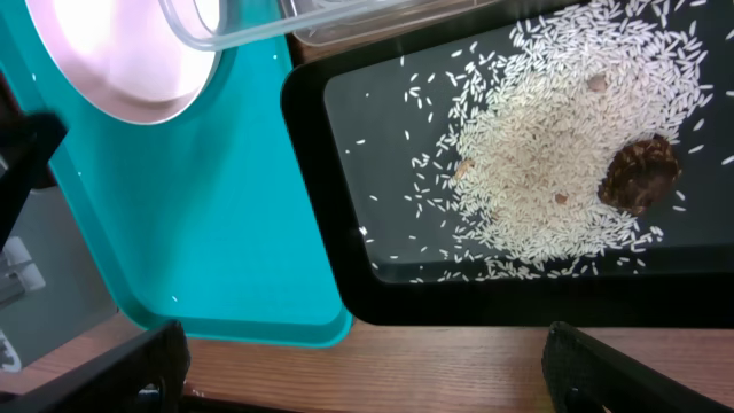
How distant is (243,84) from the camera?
28.2 centimetres

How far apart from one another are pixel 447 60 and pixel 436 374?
0.253 meters

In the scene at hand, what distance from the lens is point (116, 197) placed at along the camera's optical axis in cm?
38.2

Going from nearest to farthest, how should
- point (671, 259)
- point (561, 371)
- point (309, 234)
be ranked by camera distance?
point (561, 371) → point (671, 259) → point (309, 234)

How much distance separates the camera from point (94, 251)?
407 mm

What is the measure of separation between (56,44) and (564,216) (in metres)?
0.427

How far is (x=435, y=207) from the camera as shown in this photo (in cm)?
26.5

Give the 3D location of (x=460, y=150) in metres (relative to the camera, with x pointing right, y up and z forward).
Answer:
(0.063, 0.035, 0.244)

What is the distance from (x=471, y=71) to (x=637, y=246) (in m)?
0.148

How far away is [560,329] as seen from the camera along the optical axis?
8.8 centimetres

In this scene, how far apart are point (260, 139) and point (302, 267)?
0.381 feet

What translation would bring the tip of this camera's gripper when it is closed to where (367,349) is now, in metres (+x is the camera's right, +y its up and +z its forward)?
(0.004, -0.096, 0.242)

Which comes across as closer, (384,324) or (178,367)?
(178,367)

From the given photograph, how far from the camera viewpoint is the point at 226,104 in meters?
0.294

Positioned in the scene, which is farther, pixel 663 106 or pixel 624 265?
pixel 624 265

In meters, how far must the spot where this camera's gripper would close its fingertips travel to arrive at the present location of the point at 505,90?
0.183

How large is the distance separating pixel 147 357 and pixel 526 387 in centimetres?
30.1

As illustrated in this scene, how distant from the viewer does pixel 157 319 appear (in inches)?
16.95

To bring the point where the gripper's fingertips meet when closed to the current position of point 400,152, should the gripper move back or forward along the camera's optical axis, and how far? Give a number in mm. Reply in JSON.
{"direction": "forward", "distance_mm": 164}

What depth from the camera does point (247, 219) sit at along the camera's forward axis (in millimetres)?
331

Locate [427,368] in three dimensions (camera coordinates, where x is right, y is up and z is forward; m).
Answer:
(0.055, -0.142, 0.321)

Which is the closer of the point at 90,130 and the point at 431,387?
the point at 431,387

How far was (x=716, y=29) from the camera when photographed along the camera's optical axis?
0.180 m

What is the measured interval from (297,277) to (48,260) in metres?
0.292

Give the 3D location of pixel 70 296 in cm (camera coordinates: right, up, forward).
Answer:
(-33.1, -10.4, 41.6)

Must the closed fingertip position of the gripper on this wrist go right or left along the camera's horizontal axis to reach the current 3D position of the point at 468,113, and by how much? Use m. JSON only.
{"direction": "right", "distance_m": 0.066}

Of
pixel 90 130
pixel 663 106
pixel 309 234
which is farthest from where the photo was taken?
pixel 90 130
